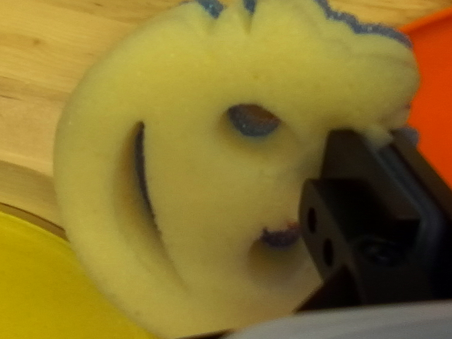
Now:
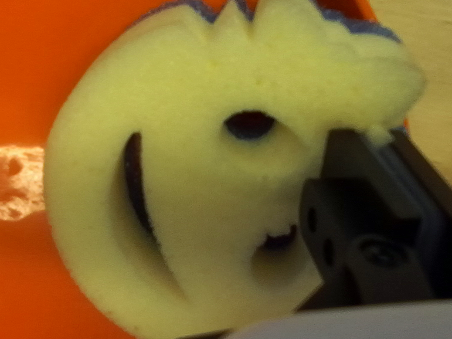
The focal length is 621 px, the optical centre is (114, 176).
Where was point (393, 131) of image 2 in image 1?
on the gripper
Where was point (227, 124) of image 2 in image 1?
moved
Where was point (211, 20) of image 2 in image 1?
moved
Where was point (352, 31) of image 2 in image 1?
moved
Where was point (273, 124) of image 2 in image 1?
moved
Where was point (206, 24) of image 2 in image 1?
moved
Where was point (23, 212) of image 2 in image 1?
out of view
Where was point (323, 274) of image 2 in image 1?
on the gripper
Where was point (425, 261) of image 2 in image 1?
on the gripper
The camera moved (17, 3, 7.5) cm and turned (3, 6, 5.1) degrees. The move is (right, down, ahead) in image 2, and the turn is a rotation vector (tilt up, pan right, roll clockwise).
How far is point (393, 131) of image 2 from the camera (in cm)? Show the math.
Match in image 1: it moves with the camera, so can't triangulate
Depth by eye ≈ 14.4 cm
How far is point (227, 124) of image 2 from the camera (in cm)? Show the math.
Match in image 1: it moved, so can't triangulate
Depth by eye ≈ 16.0 cm
